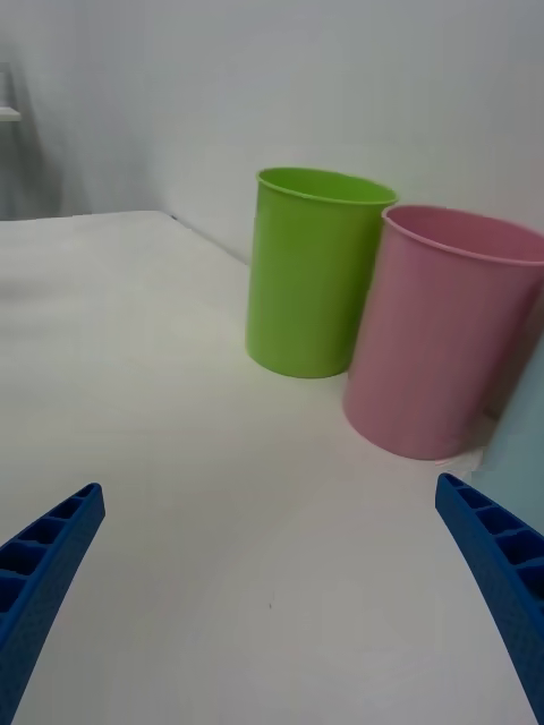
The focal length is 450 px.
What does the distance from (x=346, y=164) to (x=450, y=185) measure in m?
0.164

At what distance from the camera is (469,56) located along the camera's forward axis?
0.465 m

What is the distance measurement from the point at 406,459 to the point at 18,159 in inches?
88.27

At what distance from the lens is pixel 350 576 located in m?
0.346

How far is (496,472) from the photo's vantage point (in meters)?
0.386

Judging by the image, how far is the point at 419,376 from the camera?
0.414 meters

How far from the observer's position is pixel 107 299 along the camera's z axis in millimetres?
673

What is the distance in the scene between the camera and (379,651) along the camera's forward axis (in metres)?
0.301

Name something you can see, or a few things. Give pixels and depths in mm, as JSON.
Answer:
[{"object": "pink bin", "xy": [442, 327], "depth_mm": 383}]

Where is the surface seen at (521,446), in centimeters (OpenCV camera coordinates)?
(20.5, 6.5, 35.6)

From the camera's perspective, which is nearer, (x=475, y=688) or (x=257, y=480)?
(x=475, y=688)

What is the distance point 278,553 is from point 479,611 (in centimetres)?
15.8

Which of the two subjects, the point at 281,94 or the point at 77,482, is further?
the point at 281,94

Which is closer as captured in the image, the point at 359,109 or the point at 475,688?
the point at 475,688

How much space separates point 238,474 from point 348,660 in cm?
17.7

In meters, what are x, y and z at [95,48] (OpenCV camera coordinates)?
(-0.438, -0.814, 1.124)

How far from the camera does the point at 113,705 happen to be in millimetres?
258

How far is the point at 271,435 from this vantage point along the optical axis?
46.8 centimetres
